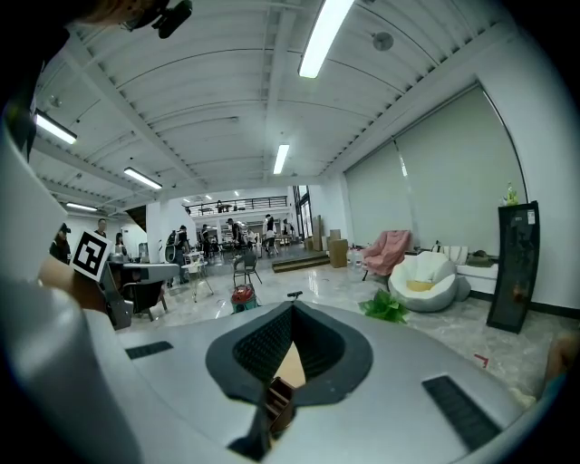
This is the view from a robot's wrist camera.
> From the camera's point of view, is the spot at pixel [269, 210] more than 2.4 m away? Reply YES or NO.
YES
> From the camera's point of view, is the spot at pixel [256, 304] more than 0.7 m away? Reply YES or NO.
YES
> From the camera's point of view, is the spot at pixel [170, 185] more than 1 m away? Reply YES or NO.
YES
> From the camera's point of view, is the spot at pixel [253, 198] more than 4 m away? Reply YES or NO.
YES
> From the camera's point of view, is the spot at pixel [327, 168] more than 8 m away? Reply YES or NO.
NO
> From the camera's point of view, is the spot at pixel [287, 171] more than 2.9 m away? Reply YES or NO.
YES
